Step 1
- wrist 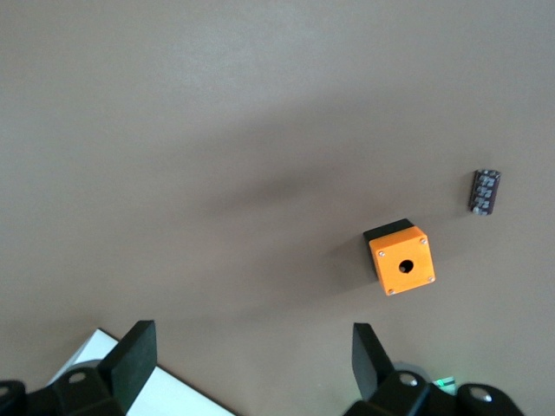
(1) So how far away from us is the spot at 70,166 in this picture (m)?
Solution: 0.457 m
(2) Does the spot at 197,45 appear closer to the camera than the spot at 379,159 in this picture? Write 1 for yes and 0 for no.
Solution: 1
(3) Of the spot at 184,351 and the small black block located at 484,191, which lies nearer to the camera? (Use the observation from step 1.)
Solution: the small black block located at 484,191
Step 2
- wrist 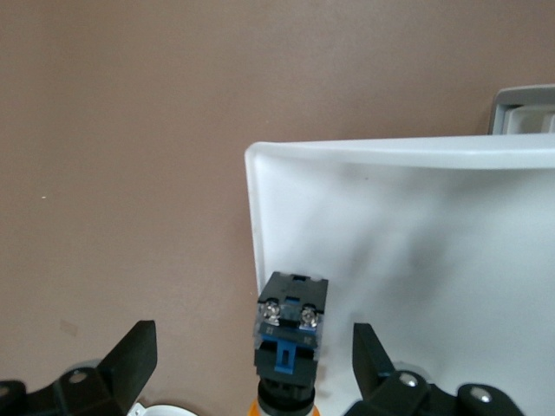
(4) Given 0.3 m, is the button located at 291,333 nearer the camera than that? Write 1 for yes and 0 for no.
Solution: 1
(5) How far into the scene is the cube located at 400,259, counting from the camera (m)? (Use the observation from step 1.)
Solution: 0.463 m
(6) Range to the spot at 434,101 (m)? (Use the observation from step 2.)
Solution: 0.328 m
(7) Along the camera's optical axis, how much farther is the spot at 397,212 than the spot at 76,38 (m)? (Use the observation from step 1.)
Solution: 0.101 m
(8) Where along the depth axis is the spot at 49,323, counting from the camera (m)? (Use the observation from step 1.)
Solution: 0.544 m
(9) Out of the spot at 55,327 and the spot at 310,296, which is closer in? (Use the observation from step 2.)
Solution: the spot at 310,296
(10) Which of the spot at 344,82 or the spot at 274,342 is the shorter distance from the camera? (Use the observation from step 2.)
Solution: the spot at 274,342
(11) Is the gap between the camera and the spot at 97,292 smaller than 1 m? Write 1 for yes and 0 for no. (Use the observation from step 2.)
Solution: 1
